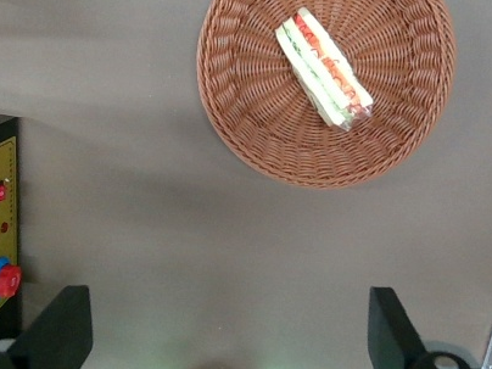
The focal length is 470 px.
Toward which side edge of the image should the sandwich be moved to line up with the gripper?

left

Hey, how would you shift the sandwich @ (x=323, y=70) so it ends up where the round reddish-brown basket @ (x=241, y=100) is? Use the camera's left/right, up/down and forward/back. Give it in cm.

9.2 left, 2.4 down, 9.0 forward

